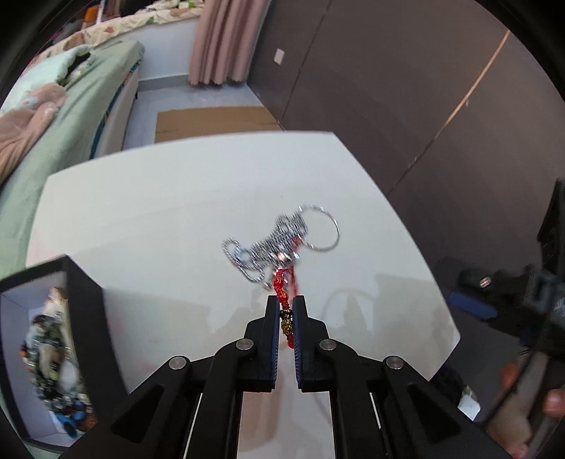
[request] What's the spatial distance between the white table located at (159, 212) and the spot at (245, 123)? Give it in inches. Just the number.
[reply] 42.0
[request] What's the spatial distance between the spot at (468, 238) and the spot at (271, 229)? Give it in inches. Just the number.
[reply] 21.1
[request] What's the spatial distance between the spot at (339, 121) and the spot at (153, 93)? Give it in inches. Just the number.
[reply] 50.8
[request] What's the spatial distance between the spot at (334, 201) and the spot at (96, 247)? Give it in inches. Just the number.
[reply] 9.7
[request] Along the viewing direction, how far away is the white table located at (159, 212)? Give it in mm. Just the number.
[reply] 172
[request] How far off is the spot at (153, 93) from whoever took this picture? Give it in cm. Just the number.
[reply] 102.1
